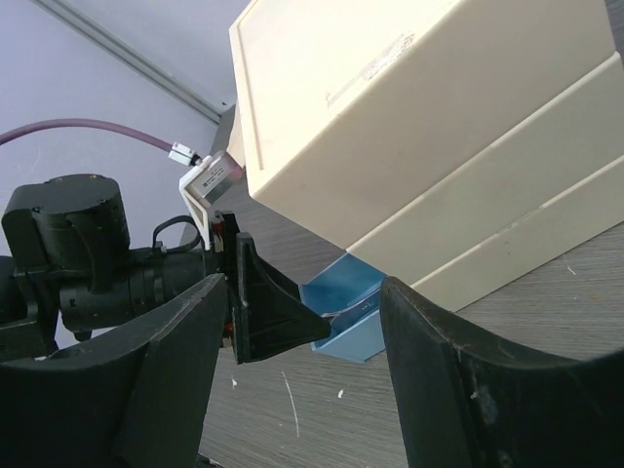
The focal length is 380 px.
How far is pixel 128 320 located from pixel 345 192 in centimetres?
18.6

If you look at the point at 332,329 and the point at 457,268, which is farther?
the point at 332,329

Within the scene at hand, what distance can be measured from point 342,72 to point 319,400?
0.346 metres

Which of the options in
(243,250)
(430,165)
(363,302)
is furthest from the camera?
(363,302)

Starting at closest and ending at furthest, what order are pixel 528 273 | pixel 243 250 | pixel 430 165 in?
pixel 430 165
pixel 243 250
pixel 528 273

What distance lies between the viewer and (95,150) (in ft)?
2.577

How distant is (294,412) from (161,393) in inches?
15.09

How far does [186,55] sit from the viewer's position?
84.0 centimetres

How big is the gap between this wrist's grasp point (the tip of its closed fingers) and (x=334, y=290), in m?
0.255

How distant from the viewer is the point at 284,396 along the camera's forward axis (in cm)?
45.3

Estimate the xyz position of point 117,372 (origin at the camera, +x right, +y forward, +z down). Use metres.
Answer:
(-0.033, 0.067, 0.024)

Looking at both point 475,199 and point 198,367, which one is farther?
point 475,199

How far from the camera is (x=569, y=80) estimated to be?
0.182 m

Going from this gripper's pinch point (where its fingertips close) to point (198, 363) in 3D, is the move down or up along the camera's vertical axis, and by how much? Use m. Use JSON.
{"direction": "down", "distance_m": 0.019}

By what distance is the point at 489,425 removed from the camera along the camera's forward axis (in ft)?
0.200

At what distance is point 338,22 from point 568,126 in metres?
0.136

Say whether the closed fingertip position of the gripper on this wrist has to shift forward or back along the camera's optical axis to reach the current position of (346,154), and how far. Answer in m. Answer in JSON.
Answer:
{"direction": "forward", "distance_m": 0.040}

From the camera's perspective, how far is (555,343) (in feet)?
0.933

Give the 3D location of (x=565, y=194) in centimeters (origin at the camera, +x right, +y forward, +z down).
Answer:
(16.8, 24.7, -2.9)

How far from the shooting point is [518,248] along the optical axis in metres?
0.284

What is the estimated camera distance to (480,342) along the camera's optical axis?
82mm

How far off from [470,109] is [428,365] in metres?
0.140

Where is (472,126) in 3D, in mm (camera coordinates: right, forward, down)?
(83, 192, -56)

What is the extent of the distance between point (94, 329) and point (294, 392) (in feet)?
0.807

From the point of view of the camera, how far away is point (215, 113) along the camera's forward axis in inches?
38.79

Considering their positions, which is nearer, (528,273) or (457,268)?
(457,268)

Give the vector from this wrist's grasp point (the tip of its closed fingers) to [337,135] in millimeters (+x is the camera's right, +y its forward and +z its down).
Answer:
(17, 30, -66)
